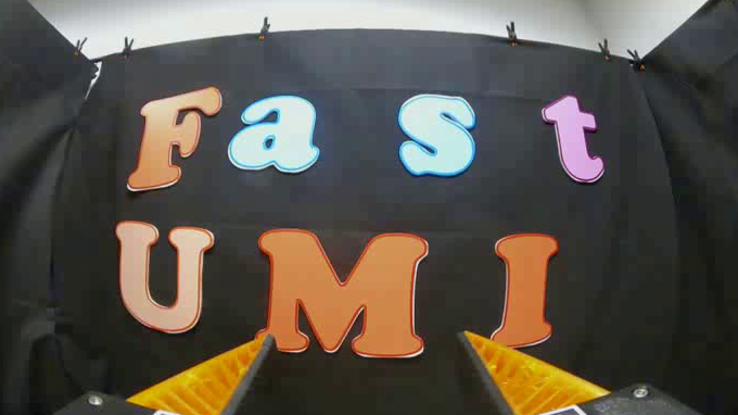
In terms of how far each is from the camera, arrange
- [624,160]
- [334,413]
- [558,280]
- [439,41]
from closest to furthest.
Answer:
[334,413] → [558,280] → [624,160] → [439,41]

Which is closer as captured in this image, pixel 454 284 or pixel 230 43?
pixel 454 284

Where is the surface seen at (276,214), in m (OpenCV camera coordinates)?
(-0.205, 0.019, 0.769)

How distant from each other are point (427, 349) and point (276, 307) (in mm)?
331

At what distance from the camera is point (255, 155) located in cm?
81.2

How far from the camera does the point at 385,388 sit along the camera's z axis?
2.170 feet

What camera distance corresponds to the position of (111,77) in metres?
0.919

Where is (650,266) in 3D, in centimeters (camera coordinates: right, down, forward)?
(72.8, 18.7, 69.8)

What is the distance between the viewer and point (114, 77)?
0.919m

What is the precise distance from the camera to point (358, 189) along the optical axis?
2.551ft

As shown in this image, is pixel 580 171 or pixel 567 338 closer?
pixel 567 338

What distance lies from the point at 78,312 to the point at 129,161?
1.730 ft

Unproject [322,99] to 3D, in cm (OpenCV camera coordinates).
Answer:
(-11.6, -30.9, 84.8)

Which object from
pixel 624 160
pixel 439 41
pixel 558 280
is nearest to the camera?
pixel 558 280

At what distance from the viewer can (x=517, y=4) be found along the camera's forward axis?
1875 millimetres

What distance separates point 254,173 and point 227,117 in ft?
0.688

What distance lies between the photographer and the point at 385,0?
179.3cm

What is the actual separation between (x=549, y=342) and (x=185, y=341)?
0.836 metres

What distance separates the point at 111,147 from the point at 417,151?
88.6 cm

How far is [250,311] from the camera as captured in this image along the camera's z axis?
71.0 cm

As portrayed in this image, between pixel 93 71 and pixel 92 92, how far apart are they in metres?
0.172

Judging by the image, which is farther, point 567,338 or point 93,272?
point 93,272

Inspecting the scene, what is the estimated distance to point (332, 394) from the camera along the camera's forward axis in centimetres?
65.8
